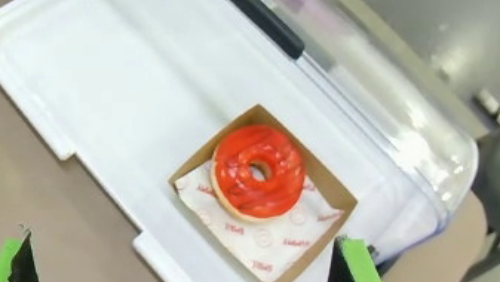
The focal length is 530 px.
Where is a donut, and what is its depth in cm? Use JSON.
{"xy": [252, 150], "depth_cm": 50.2}
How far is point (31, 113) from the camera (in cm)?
49.8
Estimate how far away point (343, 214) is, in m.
0.503
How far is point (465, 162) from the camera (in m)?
0.369
